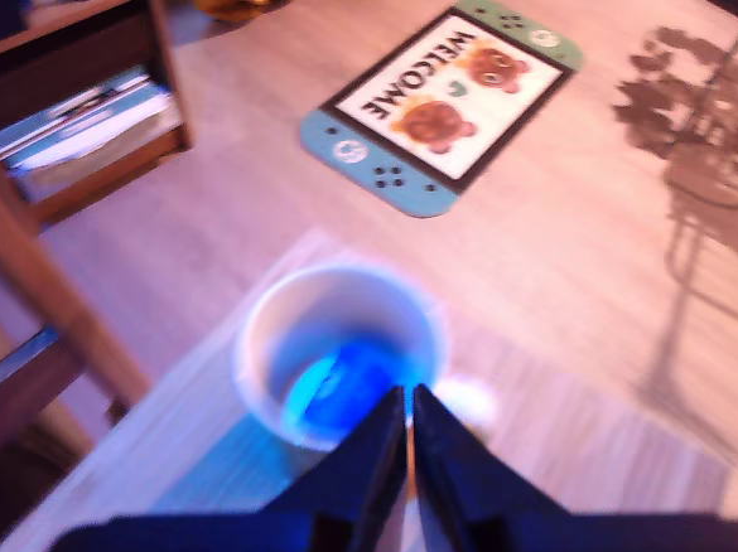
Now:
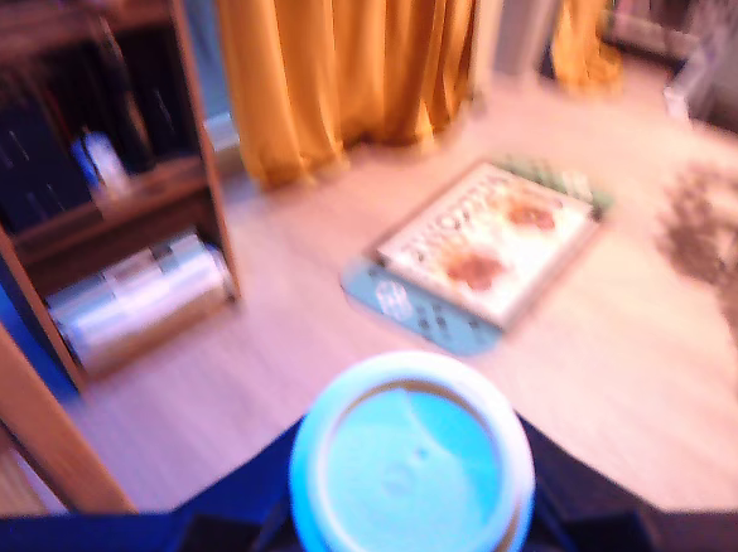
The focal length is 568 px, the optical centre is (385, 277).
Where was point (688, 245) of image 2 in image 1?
[645, 118]
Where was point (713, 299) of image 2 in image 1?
[660, 173]
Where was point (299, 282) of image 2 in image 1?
[256, 135]
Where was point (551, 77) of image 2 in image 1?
out of view
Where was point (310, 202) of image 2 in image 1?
[267, 46]
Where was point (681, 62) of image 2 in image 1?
out of view
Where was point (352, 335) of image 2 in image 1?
[310, 192]
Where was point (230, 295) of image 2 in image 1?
[182, 140]
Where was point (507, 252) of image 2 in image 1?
[469, 115]
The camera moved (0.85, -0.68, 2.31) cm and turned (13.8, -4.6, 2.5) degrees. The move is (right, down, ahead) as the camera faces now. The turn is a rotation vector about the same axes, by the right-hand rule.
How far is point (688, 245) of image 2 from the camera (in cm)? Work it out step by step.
In image 1: (645, 118)
Lens distortion: small
With the camera's turn undone = (645, 118) rotated by (-13.8, 4.6, -2.5) degrees = (686, 243)
Parallax in x = 686 - 688 = -2 px, too small to triangulate
Depth ~ 164.9 cm
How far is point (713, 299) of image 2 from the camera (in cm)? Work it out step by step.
In image 1: (660, 173)
Lens distortion: small
With the camera's turn undone = (660, 173) rotated by (-13.8, 4.6, -2.5) degrees = (711, 296)
Parallax in y = 296 - 299 = -3 px, too small to triangulate
Depth ~ 147.8 cm
